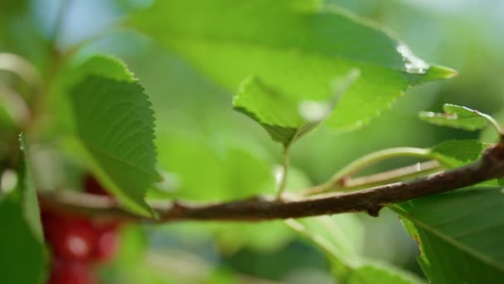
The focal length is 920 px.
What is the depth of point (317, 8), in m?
0.31
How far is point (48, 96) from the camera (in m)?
0.35
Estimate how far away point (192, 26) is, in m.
0.33
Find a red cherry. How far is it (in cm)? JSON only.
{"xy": [71, 237], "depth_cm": 37.5}
